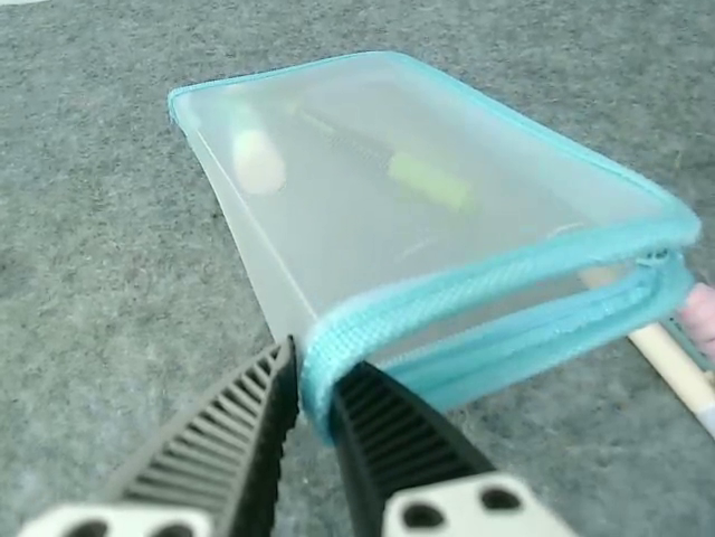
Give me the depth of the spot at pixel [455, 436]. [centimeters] Somewhere near 9.2 cm.
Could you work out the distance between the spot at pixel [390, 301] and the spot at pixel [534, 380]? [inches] That's roughly 3.5 in.
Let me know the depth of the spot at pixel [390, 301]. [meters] Close to 0.120 m.
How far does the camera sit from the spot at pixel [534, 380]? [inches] About 7.1 in.
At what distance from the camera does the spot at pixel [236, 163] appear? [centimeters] Approximately 23.1 cm.
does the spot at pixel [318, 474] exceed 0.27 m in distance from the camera nope
